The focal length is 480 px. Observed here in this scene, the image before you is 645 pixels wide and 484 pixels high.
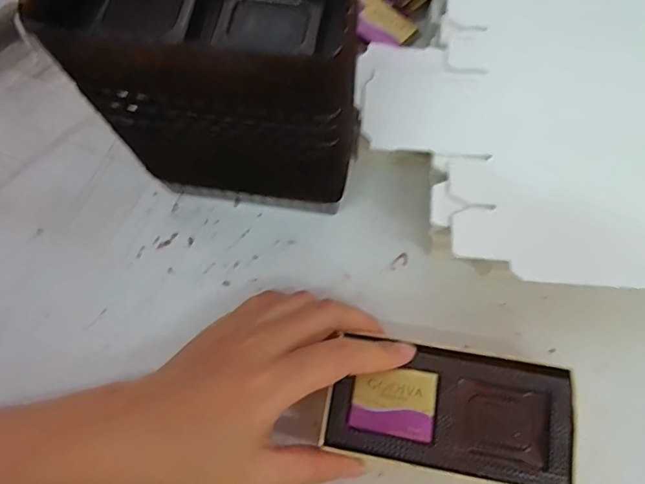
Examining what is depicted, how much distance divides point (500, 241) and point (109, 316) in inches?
8.74

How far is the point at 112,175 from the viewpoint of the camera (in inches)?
12.16

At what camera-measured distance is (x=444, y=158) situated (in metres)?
0.265

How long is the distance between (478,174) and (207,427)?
7.27 inches

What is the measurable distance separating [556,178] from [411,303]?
10.3 centimetres

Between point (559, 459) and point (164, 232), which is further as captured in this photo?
point (164, 232)

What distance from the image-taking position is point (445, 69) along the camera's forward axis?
0.925 ft

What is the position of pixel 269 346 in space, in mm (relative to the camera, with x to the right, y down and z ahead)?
(-24, 47, 219)

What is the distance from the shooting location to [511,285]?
10.88 inches

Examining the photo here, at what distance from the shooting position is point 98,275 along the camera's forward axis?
29.0cm

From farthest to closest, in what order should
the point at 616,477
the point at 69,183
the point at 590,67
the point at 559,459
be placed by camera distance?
1. the point at 69,183
2. the point at 590,67
3. the point at 616,477
4. the point at 559,459

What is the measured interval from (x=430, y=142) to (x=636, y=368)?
0.169 m

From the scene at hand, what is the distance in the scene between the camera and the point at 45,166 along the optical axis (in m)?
0.312

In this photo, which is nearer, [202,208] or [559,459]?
[559,459]

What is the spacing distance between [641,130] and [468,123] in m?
0.092

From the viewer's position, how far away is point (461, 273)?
0.917ft

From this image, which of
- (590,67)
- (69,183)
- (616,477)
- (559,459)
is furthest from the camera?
(69,183)

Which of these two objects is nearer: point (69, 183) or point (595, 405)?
point (595, 405)

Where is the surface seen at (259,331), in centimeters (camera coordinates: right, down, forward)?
(-3.0, 4.2, 22.6)

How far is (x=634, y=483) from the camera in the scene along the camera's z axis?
24.4 cm

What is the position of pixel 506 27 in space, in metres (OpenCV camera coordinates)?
(0.109, -0.127, 0.287)

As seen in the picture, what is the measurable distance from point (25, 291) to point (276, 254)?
15.1 cm

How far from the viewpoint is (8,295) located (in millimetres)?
287
